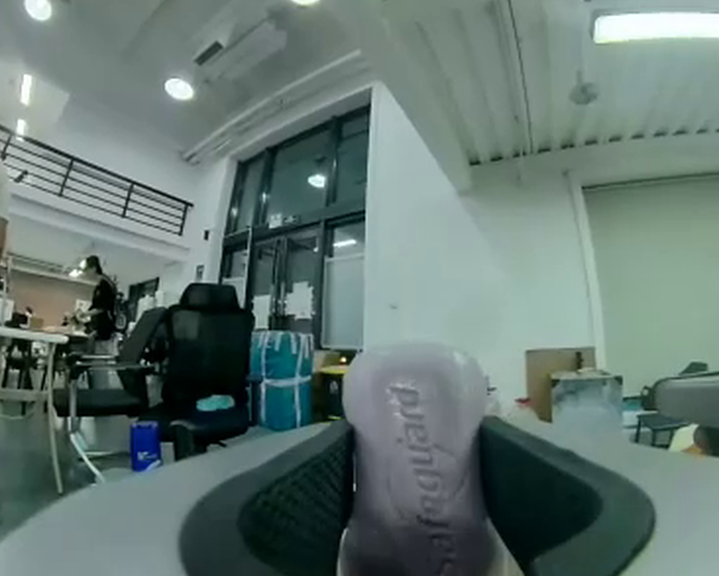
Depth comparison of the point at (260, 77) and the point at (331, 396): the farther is the point at (260, 77).
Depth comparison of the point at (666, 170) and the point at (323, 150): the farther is the point at (323, 150).
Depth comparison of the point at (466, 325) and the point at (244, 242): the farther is the point at (244, 242).
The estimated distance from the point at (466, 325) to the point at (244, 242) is 411 cm.
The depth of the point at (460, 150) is 243 cm.
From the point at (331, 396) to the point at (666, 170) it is 393 cm.
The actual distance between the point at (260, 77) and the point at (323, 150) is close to 174 cm.
